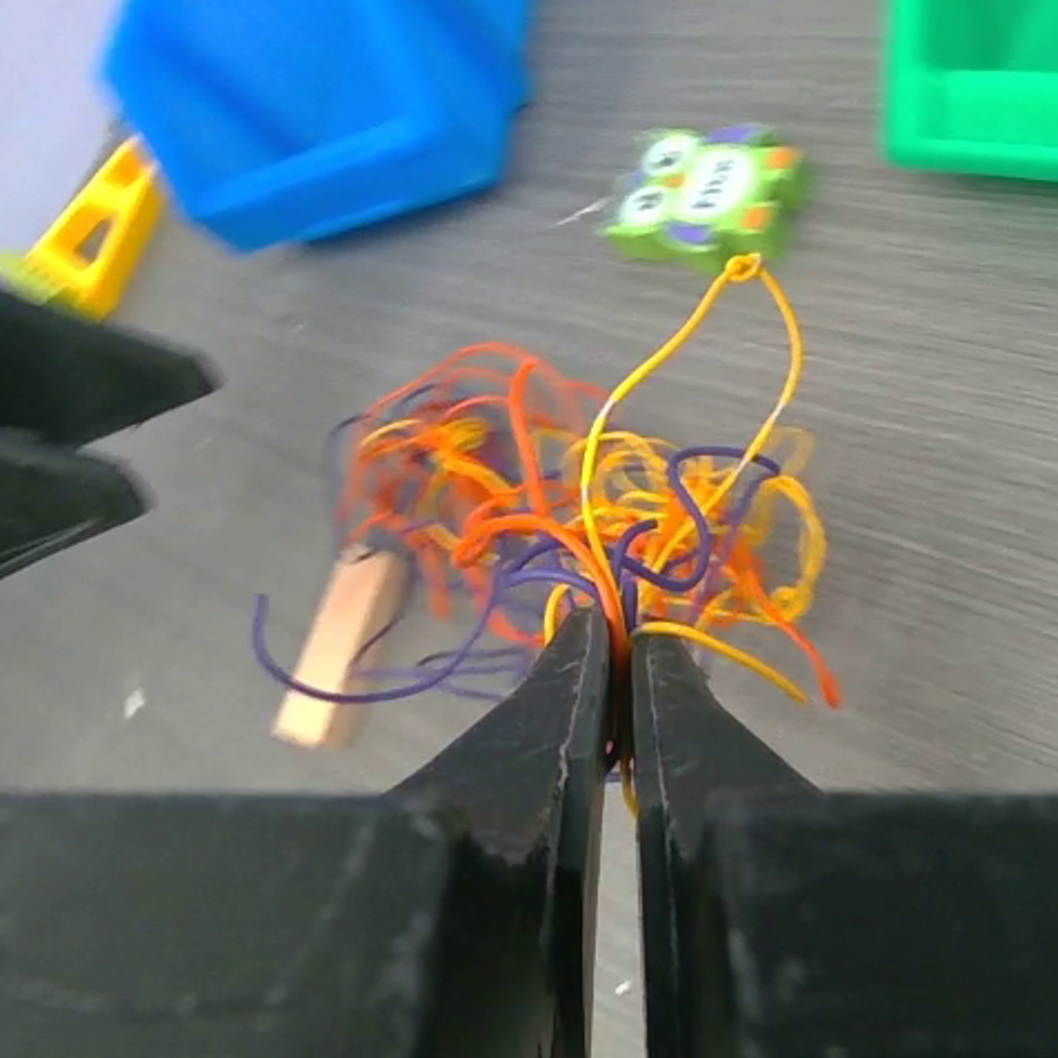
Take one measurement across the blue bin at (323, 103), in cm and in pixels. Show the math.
Real size ≈ 16.5 cm
Edge pixels: (130, 121), (510, 121)
Size in pixels = 510 - 130 = 380 px
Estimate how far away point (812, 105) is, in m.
0.366
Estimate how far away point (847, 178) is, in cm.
34.6
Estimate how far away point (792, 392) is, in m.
0.326
